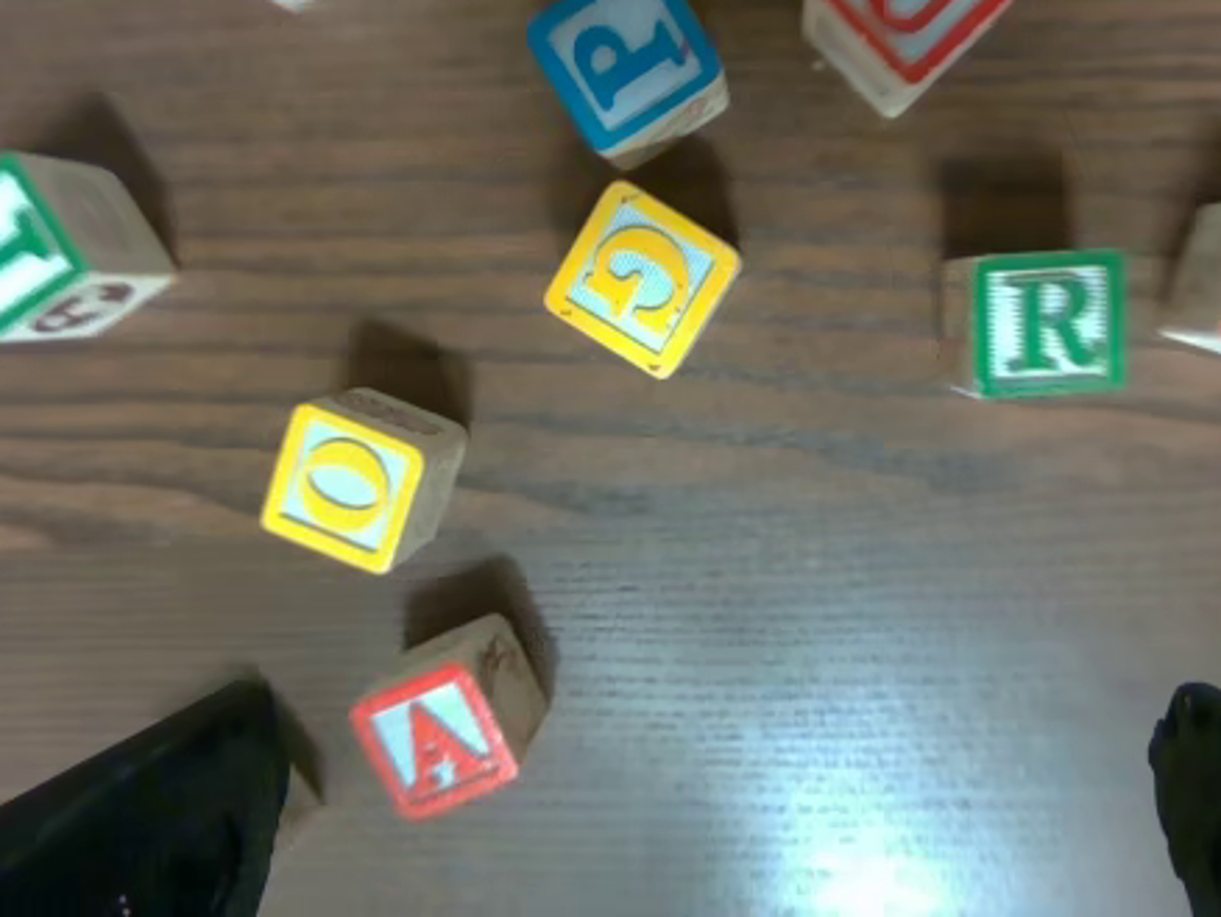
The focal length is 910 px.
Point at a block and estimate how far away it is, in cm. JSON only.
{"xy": [447, 726], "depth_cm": 19.6}
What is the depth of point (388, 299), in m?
0.215
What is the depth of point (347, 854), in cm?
23.6
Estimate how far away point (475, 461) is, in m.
0.219
